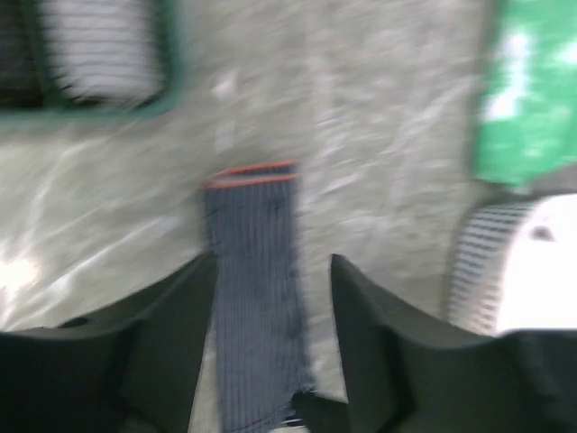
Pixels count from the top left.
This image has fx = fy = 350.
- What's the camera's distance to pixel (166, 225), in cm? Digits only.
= 27.5
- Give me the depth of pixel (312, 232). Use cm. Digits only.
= 34.0
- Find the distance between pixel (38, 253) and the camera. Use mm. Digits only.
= 238
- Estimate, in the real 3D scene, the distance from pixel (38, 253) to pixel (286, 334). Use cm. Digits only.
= 21.7
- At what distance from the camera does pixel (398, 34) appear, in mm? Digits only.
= 342
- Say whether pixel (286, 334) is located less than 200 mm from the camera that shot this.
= no
